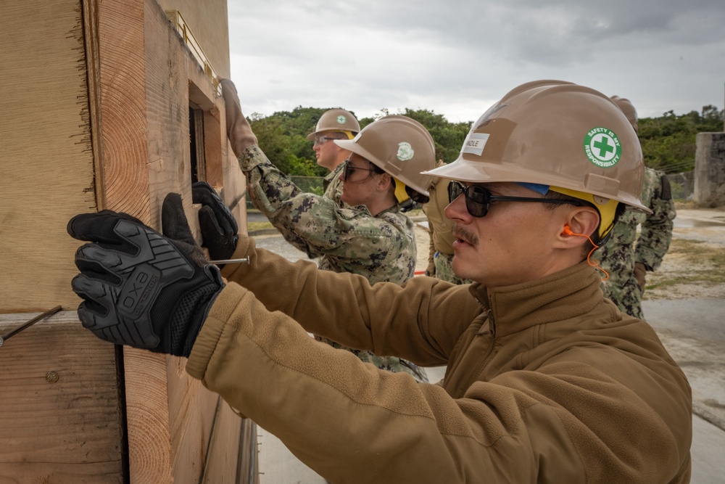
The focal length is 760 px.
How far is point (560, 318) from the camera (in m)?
1.147
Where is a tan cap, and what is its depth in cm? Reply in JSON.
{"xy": [554, 144], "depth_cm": 119.1}
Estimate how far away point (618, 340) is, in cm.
107.9
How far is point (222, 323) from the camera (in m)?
0.915
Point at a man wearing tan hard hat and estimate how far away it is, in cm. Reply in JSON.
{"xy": [358, 192], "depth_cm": 202.9}
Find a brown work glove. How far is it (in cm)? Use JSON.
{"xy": [235, 120], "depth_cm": 174.6}
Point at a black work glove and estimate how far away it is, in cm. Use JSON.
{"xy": [143, 281], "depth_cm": 91.2}
